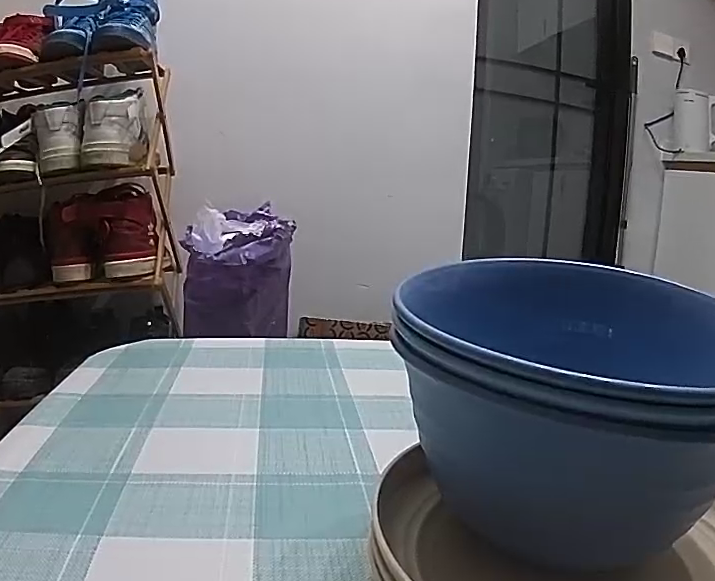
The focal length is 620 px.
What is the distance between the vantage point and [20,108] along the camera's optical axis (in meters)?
1.09

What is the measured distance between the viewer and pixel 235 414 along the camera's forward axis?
0.44 m

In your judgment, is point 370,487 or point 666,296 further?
point 370,487

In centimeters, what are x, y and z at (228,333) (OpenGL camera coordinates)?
(-22.4, -7.1, -105.6)

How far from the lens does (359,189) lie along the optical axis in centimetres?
135.9

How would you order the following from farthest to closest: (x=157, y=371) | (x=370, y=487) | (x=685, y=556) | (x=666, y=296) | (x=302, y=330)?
(x=302, y=330), (x=157, y=371), (x=370, y=487), (x=666, y=296), (x=685, y=556)

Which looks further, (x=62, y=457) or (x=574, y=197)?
(x=574, y=197)

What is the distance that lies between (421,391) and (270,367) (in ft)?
1.22

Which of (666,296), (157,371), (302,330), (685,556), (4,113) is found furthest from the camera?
(302,330)

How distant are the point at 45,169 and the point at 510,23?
164.0 cm

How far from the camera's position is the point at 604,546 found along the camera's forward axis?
0.633 ft

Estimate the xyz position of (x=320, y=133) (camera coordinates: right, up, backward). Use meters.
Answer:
(-0.079, 0.350, -1.327)

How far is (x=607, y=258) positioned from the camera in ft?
6.98

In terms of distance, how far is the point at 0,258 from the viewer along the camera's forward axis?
106.2 centimetres

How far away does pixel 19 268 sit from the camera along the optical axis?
1.04 metres

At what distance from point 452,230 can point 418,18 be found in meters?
0.51

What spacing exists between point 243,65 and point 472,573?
125.7 centimetres

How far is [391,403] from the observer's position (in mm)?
486

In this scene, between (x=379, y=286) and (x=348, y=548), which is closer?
(x=348, y=548)

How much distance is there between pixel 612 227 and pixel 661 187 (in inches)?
10.67

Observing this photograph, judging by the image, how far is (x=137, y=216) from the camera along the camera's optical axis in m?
1.08

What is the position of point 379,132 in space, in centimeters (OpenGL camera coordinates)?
(4.8, 35.6, -134.4)

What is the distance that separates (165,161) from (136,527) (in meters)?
1.10
